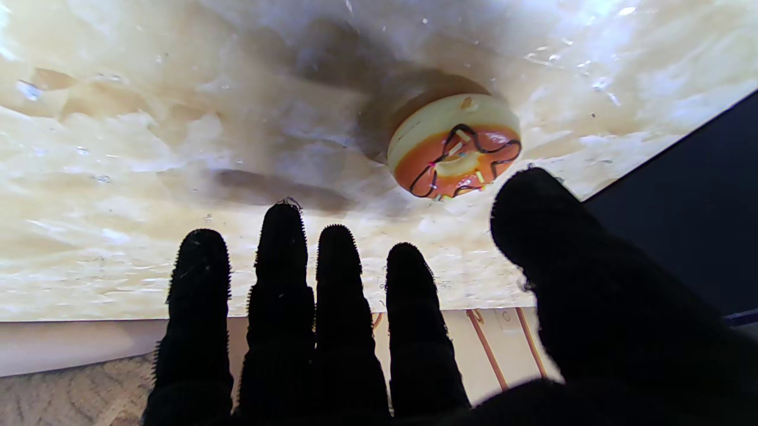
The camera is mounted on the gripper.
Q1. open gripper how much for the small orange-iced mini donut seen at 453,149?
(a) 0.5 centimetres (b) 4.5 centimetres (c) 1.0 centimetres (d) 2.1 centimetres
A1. b

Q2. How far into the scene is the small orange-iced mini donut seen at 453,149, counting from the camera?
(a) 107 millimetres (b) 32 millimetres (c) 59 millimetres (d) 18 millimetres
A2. a

